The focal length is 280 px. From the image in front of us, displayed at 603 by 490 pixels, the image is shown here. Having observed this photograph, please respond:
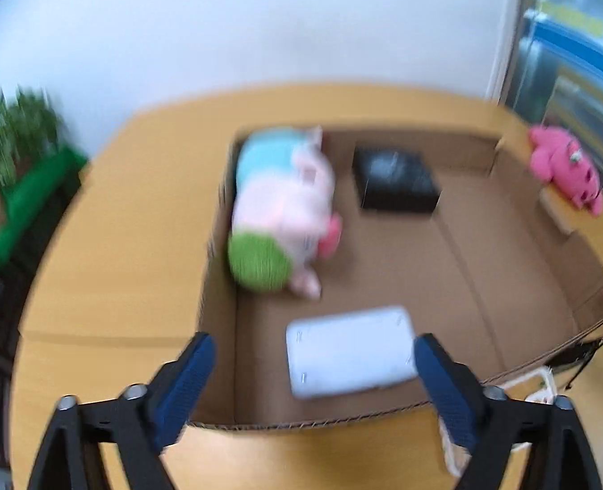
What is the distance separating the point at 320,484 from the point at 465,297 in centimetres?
23.9

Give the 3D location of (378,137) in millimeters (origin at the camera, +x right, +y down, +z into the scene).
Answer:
(115, -165, 383)

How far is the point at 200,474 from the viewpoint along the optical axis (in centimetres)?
16.2

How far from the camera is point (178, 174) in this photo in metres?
0.451

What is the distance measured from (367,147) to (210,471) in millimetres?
439

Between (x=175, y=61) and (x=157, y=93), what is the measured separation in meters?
0.132

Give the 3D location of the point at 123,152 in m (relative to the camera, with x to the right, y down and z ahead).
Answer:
(-0.456, -0.240, 0.563)

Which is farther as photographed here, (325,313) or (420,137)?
(420,137)

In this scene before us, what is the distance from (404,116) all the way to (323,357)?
618 millimetres

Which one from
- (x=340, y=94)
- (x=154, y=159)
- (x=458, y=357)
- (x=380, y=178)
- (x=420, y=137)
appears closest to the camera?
(x=458, y=357)

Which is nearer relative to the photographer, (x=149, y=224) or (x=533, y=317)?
(x=533, y=317)

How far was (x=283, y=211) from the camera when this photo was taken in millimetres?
231

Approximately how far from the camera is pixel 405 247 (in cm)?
30.9

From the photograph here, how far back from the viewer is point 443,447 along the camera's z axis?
16.6 centimetres

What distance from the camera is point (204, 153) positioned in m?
0.497

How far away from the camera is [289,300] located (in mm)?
271

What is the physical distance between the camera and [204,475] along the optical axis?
162 mm

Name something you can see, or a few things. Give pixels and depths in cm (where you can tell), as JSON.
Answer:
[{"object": "bright pink plush", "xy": [564, 165]}, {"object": "open cardboard box", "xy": [475, 236], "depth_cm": 31.6}, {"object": "black case", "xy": [395, 181], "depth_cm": 32.5}, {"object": "white power strip", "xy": [538, 384]}, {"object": "pale pink pig plush", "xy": [292, 201], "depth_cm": 23.7}, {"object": "flat white box", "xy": [350, 353], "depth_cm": 20.1}]
